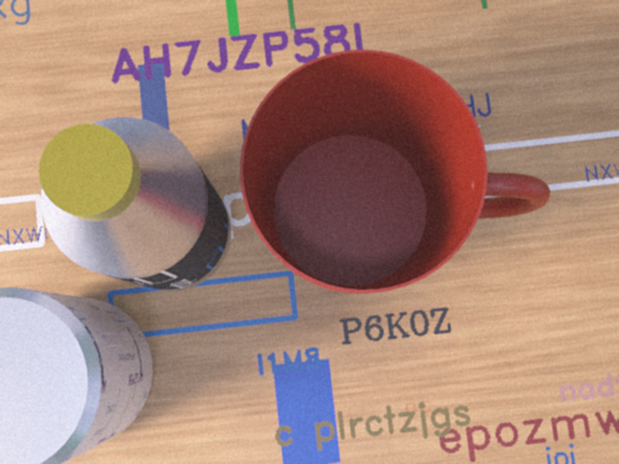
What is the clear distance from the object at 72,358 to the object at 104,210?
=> 0.017 m
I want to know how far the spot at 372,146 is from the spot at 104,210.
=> 0.195 m
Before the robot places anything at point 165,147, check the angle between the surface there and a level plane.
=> 61 deg
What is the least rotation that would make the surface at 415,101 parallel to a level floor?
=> 86 deg
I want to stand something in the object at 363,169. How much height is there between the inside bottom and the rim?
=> 0.105 m
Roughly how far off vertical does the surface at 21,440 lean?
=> 90 deg
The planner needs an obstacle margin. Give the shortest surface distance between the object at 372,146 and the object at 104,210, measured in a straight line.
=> 0.014 m
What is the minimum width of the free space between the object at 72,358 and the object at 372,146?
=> 0.075 m
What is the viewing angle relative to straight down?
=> 7 deg
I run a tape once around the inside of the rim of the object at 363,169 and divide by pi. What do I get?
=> 0.094 m
